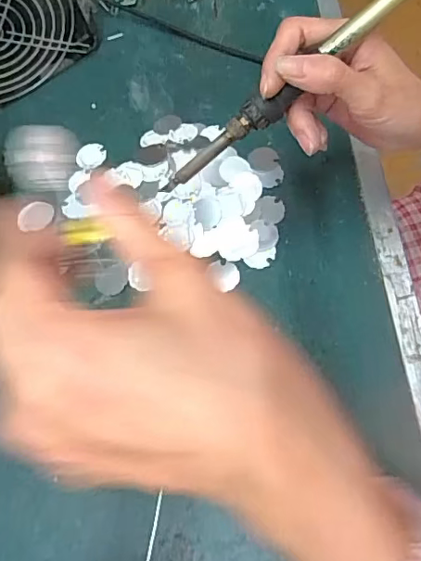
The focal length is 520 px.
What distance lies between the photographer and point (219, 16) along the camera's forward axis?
1.562 feet

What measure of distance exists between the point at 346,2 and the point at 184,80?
4.152 ft

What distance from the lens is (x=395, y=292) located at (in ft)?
1.184

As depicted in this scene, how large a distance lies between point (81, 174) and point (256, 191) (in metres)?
0.146

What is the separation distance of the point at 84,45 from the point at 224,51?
13.2 cm

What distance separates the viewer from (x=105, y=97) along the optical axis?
45.8 centimetres

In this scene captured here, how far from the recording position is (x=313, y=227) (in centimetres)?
38.8

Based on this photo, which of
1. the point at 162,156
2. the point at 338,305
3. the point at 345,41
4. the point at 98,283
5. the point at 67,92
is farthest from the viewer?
the point at 67,92

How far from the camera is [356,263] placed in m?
0.373

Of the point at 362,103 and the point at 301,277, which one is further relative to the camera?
the point at 301,277

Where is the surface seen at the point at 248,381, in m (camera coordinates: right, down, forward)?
(0.012, 0.028, 0.164)

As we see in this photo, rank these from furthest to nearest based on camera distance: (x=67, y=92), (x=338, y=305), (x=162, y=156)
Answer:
(x=67, y=92), (x=162, y=156), (x=338, y=305)

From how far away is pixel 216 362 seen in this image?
0.165 meters

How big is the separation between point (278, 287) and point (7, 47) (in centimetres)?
29.7

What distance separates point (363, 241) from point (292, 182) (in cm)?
7.2

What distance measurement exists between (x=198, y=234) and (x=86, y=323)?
0.777 ft

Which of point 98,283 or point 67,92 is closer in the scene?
point 98,283

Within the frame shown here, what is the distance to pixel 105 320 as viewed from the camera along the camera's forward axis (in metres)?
0.167

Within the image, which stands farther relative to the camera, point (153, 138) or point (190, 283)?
point (153, 138)

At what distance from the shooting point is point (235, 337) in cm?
17.0

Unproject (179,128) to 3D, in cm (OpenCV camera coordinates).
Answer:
(-2.6, -12.9, 42.9)

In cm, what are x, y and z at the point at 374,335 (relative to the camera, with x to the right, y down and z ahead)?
(11.0, 3.4, 35.5)

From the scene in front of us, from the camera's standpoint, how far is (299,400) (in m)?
0.167
